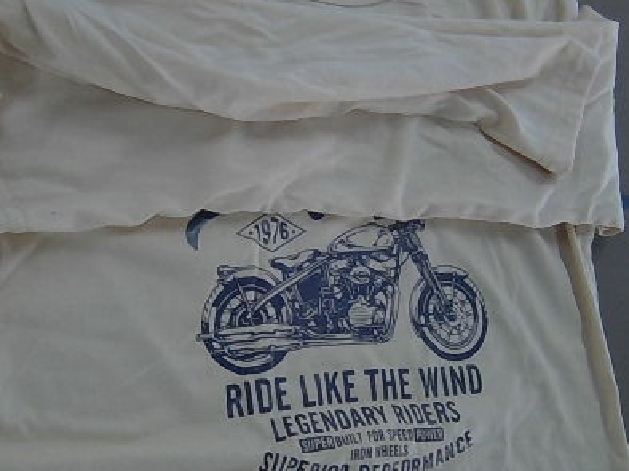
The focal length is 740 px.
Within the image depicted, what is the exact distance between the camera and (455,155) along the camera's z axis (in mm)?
451

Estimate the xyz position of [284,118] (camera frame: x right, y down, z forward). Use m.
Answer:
(-0.016, -0.063, 0.409)

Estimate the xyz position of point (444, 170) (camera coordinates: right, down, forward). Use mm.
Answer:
(77, -38, 444)

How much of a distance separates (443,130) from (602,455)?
0.22 meters

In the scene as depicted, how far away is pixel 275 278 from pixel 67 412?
0.12 metres

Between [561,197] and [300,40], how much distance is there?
18.7 centimetres

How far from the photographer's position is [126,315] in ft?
1.15

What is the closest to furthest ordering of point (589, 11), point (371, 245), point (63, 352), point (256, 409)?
point (63, 352) < point (256, 409) < point (371, 245) < point (589, 11)

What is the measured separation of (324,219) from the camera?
0.41 metres

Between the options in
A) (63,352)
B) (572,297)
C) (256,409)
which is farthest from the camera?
(572,297)

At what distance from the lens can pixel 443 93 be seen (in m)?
0.45

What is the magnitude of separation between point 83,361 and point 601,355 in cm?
31.3

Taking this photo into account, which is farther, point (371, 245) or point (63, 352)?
point (371, 245)

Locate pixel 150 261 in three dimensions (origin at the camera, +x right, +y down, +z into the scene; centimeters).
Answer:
(-8.0, 1.2, 36.1)

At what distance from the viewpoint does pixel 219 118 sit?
0.39 meters

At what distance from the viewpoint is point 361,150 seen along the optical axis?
42.6cm

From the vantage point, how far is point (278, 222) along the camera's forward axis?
397mm

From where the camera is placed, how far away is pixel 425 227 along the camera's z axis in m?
0.44

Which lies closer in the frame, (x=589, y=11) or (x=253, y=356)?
(x=253, y=356)

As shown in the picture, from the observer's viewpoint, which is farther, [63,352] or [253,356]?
[253,356]

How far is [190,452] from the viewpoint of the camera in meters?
0.34

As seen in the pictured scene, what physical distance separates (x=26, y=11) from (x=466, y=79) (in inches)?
9.73

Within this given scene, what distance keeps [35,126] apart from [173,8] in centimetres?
10.3
